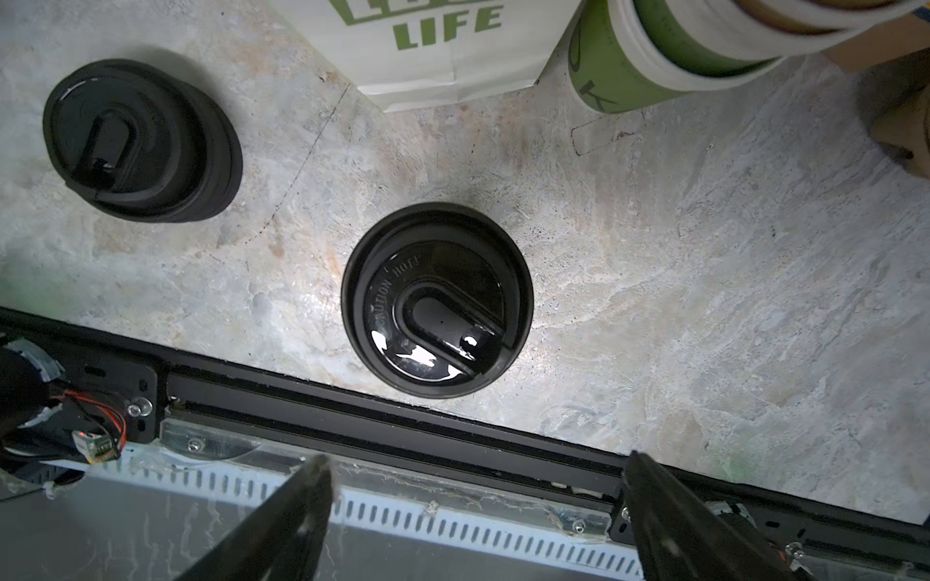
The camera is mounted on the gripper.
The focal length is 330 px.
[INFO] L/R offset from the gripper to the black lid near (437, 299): Left 16 millimeters.
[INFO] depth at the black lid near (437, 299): 138 millimeters.
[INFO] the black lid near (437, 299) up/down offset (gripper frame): Up 22 millimeters.
